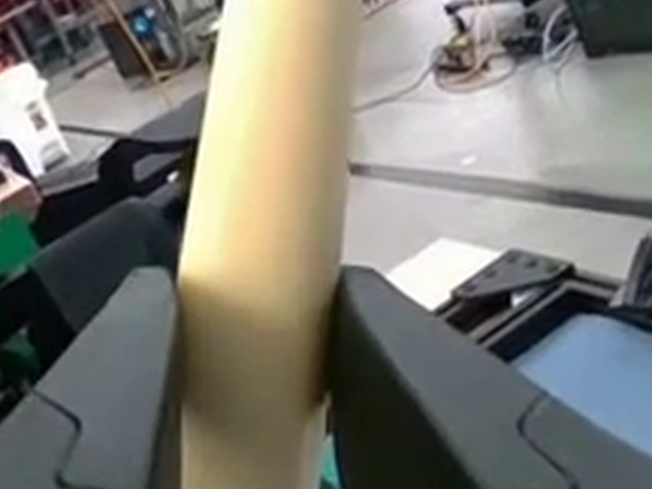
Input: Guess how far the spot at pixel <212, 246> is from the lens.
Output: Around 0.10 m.
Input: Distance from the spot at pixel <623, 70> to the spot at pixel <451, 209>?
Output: It's about 0.92 m.
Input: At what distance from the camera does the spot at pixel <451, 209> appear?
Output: 3.13 m, roughly.
